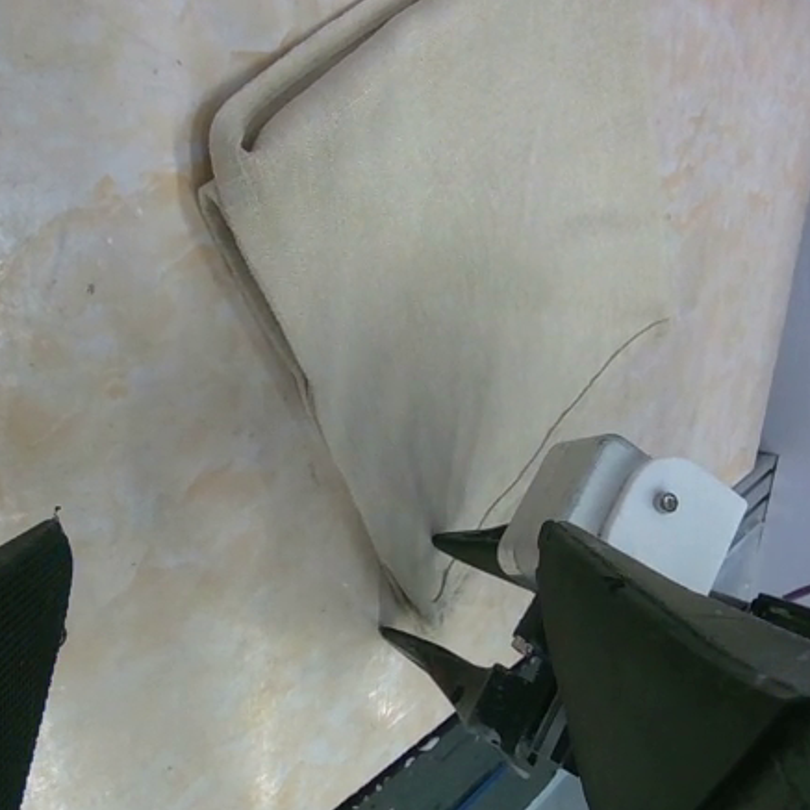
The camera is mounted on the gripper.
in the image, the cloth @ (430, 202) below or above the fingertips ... Above.
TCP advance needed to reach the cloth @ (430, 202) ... 7.2 inches.
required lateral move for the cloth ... Right.
